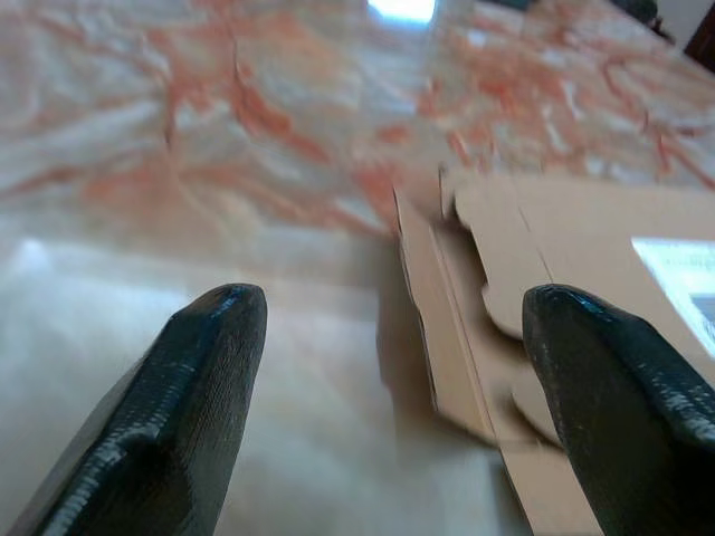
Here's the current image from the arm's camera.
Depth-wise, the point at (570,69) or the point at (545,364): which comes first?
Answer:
The point at (545,364).
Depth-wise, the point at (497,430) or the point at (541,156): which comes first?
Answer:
The point at (497,430).
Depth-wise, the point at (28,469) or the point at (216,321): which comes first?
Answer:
The point at (216,321).
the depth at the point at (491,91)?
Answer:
348 millimeters.
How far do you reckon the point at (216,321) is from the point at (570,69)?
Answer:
447 millimeters.
